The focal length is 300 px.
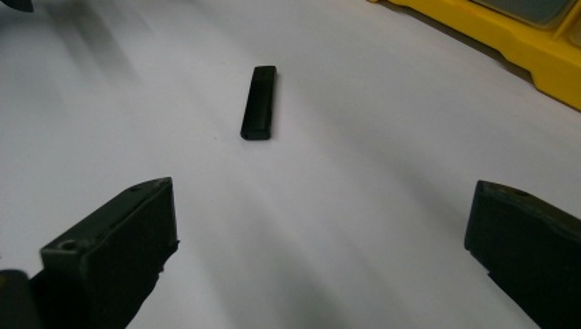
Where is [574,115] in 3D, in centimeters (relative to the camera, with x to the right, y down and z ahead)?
(16.8, -2.9, 17.5)

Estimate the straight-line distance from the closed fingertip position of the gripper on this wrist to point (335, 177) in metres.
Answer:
0.06

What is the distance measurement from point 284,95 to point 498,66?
0.484ft

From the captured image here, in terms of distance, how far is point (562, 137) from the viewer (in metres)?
0.17

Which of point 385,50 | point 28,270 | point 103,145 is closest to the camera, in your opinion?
point 28,270

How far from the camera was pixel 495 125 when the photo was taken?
17.6cm

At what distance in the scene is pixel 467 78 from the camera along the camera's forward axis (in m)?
0.20

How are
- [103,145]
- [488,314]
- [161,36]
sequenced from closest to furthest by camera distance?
[488,314] → [103,145] → [161,36]

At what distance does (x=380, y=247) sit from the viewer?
0.14 meters

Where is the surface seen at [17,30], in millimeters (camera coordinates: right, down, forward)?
(-265, -130, 289)

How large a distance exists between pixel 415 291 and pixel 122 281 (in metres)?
0.12

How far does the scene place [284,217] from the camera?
15.7cm

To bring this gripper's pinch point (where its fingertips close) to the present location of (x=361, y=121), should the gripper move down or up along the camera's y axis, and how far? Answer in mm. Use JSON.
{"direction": "up", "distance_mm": 33}

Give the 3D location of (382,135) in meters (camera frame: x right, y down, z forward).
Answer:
(0.056, -0.018, 0.180)

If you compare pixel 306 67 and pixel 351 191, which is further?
pixel 306 67

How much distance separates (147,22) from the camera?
27.6 cm

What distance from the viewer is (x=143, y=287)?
0.07m

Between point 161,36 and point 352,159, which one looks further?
point 161,36

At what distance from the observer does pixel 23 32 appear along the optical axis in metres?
0.29

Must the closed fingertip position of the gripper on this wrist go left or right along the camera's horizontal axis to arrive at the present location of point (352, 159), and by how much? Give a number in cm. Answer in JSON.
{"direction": "right", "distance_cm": 2.7}

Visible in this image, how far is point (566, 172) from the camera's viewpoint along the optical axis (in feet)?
0.51

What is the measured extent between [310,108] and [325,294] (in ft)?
0.37

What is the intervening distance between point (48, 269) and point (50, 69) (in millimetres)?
273

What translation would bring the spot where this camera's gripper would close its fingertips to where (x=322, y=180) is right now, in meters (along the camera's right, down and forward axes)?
(0.009, 0.002, 0.054)

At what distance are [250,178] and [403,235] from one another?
0.285 feet
